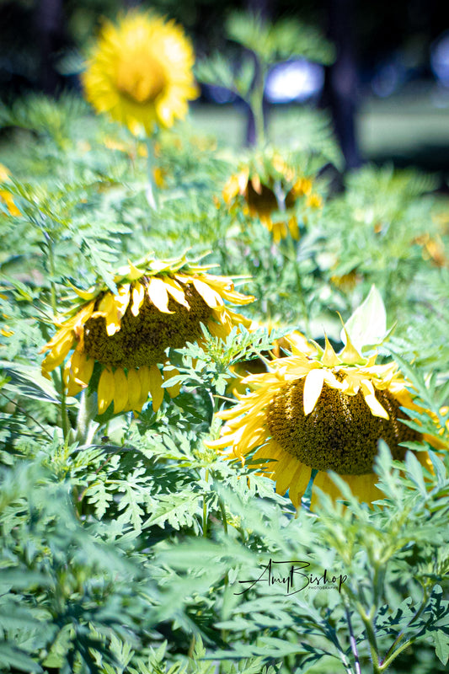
Q: How long would the dark brown disc floret near (335, 428) be if I held it up to a ruler, in centimeters?
A: Judging from the image, the dark brown disc floret near (335, 428) is about 12.6 cm long.
Q: How far away does the drooping sunflower near (319, 420) sit from the point where this was shot, in centimeters?
A: From the lens, the drooping sunflower near (319, 420) is about 65.5 cm away.
